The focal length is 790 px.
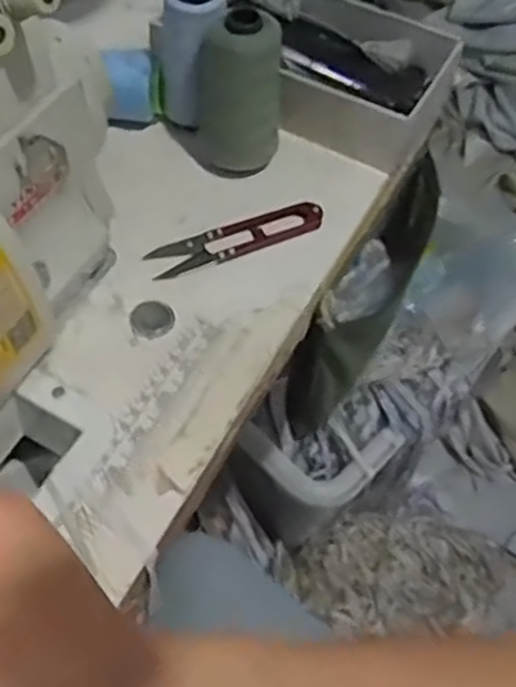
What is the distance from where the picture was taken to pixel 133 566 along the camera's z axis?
396mm

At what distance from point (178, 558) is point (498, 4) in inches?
43.56

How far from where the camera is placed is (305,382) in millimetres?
625

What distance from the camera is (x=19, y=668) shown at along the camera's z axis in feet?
0.866

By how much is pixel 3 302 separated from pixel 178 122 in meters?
0.220

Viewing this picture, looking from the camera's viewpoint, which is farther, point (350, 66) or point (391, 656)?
point (350, 66)

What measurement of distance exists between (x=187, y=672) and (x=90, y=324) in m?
0.227

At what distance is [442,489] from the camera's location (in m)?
1.283

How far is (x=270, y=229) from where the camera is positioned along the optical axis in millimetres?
516

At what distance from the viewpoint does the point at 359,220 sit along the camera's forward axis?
20.66 inches

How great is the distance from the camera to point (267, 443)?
35.90 inches

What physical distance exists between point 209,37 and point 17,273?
0.200m

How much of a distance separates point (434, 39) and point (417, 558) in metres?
0.791

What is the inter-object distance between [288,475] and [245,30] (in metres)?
0.550

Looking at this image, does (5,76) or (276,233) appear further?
(276,233)

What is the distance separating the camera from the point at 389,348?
93.9 cm

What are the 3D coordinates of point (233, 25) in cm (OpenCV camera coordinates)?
(-1.5, -19.1, 45.7)

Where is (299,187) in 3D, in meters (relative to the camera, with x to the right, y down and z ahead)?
(0.028, -0.106, 0.526)

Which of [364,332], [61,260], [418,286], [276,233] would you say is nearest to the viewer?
[61,260]

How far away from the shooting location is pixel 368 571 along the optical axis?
1.097 m

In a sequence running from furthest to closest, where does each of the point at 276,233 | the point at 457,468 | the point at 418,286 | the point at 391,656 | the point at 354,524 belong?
the point at 457,468 > the point at 354,524 > the point at 418,286 > the point at 276,233 > the point at 391,656

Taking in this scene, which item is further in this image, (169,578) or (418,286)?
(418,286)

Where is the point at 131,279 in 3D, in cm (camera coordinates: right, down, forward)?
(-7.8, -4.0, 48.8)
